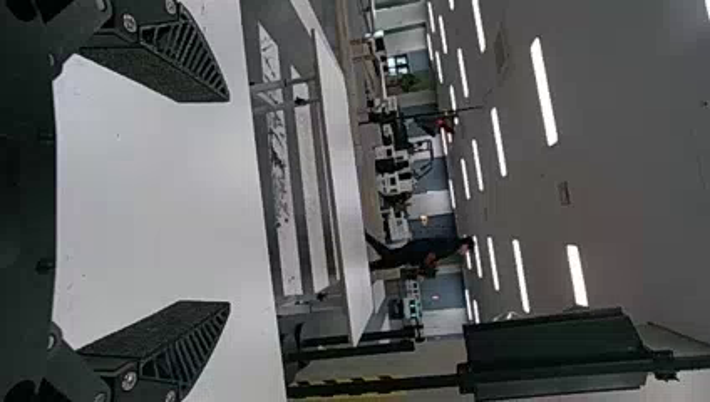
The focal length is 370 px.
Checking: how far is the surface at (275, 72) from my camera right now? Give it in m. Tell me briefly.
Approximately 3.13 meters.

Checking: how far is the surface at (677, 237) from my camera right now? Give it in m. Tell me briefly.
Approximately 2.38 meters.

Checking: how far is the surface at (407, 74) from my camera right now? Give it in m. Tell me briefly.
Approximately 9.50 meters.

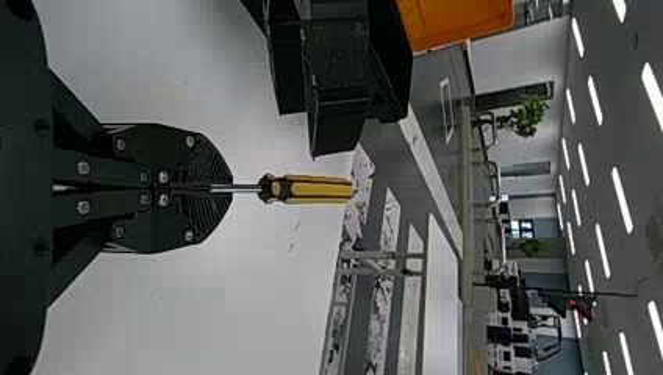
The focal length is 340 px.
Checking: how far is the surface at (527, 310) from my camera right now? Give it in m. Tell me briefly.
Approximately 8.91 meters.

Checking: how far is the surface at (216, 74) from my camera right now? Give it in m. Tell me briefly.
Approximately 0.41 meters.

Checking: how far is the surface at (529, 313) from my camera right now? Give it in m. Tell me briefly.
Approximately 8.93 meters.

